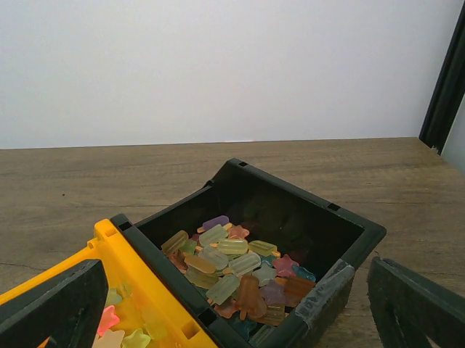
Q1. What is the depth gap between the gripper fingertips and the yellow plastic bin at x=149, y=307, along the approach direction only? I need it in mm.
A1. 31

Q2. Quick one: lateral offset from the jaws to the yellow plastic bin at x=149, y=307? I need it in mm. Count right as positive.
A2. -44

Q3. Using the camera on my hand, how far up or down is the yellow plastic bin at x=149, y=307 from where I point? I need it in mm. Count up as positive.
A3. -53

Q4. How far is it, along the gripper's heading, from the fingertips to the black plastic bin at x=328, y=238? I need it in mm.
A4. 93

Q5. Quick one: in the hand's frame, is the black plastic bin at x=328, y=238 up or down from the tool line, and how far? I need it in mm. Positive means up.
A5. -57

